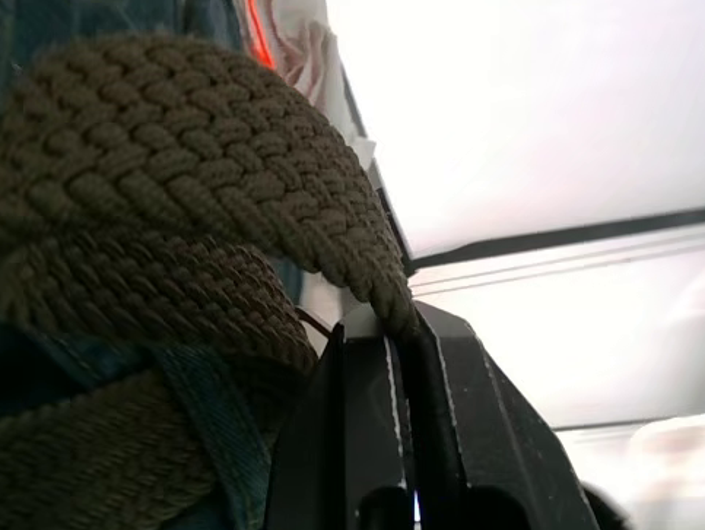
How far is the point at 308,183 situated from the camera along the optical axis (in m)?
0.076

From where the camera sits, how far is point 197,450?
0.108 m

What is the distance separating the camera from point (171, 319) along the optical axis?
9.9cm

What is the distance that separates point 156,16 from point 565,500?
1.147 feet

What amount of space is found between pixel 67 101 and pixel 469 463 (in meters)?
0.064

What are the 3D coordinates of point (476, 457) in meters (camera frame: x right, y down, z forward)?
(0.013, 0.021, 0.062)

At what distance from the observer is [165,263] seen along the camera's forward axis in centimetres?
9.9

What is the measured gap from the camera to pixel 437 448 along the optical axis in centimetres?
6.6

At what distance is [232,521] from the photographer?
11.0 centimetres

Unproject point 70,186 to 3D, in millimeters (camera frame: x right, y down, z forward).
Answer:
(-32, -9, 65)

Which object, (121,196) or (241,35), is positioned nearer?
(121,196)

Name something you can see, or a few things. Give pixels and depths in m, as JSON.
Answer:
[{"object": "braided belt", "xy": [177, 155], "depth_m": 0.069}]

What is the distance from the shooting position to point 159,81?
0.240ft

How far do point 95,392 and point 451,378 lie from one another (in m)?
0.067

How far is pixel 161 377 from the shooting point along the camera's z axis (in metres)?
0.105

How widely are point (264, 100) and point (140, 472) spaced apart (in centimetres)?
6.9

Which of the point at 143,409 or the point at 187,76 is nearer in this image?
the point at 187,76

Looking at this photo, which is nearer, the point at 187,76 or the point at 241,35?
the point at 187,76
